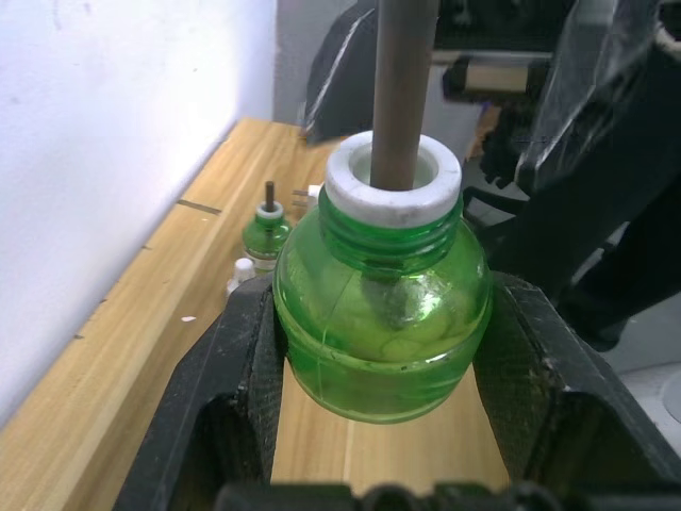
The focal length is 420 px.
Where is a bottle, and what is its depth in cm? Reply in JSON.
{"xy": [384, 279], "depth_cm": 6.9}
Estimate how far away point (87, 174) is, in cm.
27.3
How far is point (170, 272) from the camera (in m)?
0.328
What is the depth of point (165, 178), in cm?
38.2
